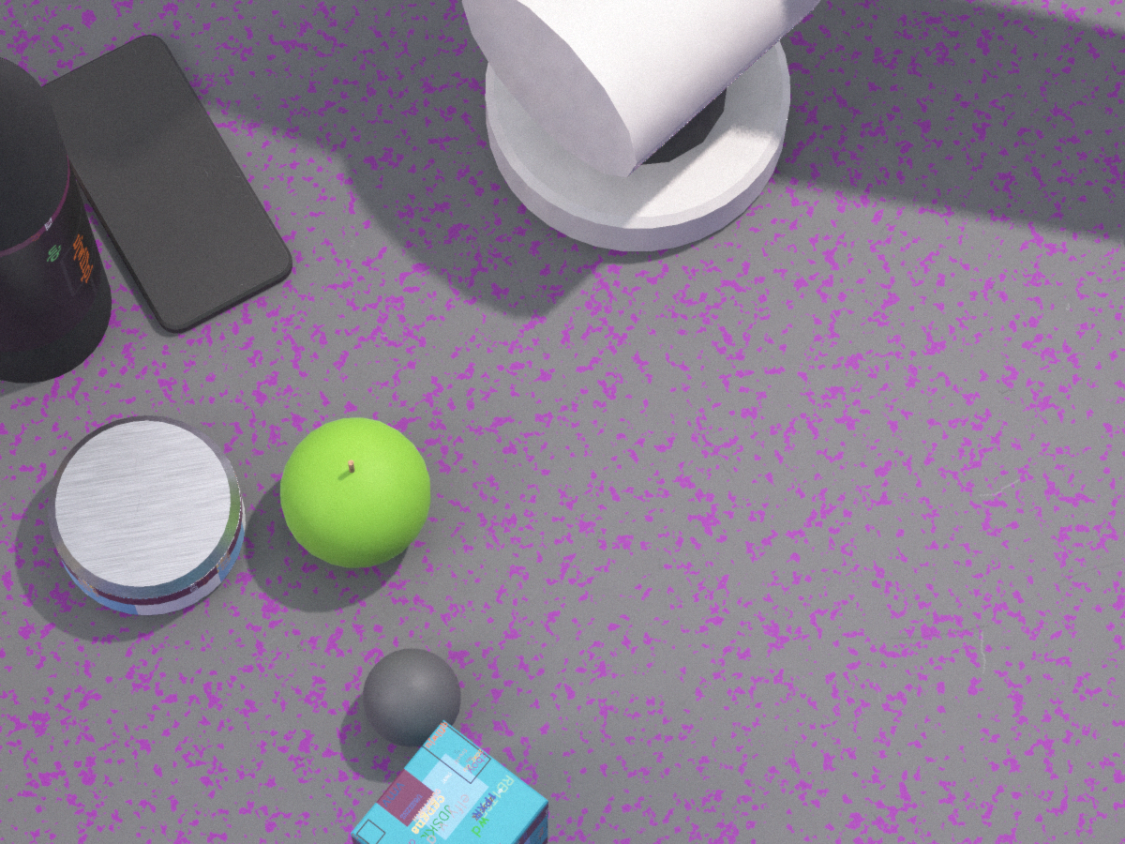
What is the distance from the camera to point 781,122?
150.3 centimetres

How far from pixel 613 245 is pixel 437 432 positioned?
0.120 meters

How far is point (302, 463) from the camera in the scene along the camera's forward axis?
4.667 feet

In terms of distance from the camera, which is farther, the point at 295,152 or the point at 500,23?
the point at 295,152

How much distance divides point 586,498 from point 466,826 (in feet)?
0.638

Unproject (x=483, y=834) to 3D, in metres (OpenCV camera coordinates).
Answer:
(-0.033, 0.169, 1.340)

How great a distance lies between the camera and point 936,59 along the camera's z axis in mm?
1551

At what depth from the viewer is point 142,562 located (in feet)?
4.680

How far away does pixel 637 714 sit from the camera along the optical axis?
1.441 metres

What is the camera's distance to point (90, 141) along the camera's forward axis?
5.001 ft

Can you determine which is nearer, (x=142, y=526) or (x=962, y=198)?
(x=142, y=526)

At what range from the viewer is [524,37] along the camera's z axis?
1.394m

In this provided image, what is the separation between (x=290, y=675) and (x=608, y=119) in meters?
0.285

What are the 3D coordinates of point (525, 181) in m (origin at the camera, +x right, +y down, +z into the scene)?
(-0.017, -0.110, 1.494)

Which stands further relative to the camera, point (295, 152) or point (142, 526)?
point (295, 152)

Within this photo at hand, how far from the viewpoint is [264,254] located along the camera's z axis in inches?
59.27

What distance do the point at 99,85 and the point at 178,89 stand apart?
0.037 m
